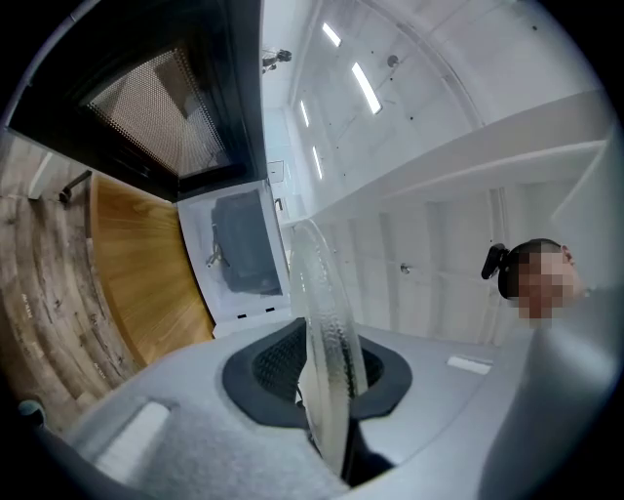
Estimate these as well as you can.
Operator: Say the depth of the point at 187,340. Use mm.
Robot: 210 millimeters
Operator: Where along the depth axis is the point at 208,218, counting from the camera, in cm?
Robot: 29.3 centimeters
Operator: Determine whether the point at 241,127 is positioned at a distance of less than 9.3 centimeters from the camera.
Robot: No
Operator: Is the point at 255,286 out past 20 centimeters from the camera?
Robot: Yes
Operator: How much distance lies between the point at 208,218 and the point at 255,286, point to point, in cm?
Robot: 20.0 centimeters
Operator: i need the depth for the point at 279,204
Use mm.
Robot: 4928 millimeters
